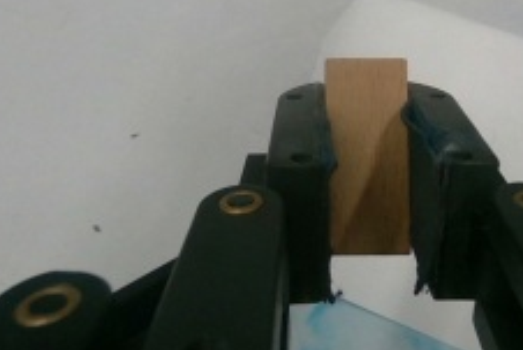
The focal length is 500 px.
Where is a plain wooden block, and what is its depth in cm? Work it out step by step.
Position in the image: (369, 154)
Edge pixels: (366, 58), (369, 253)
Apparent size = sqrt((369 - 366)**2 + (253 - 58)**2) = 195 px
Actual size ~ 3.9 cm
Depth = focal length * actual size / apparent size = 500 * 3.9 / 195 = 10.0 cm
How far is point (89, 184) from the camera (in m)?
0.18
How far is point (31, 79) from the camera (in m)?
0.19
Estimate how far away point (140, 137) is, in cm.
18.4
